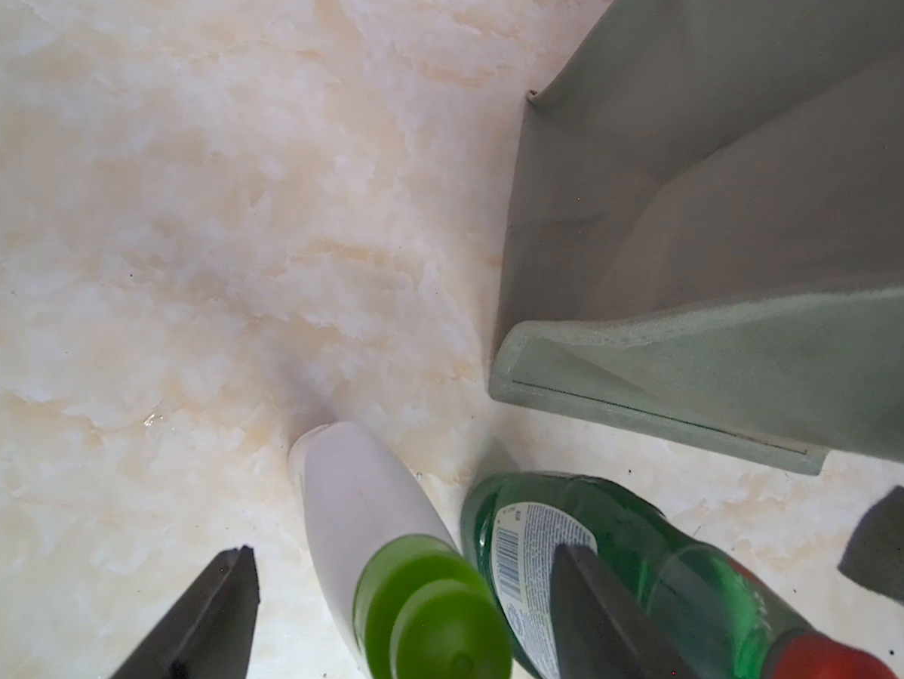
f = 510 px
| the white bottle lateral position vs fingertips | Right: 0.3 centimetres. |
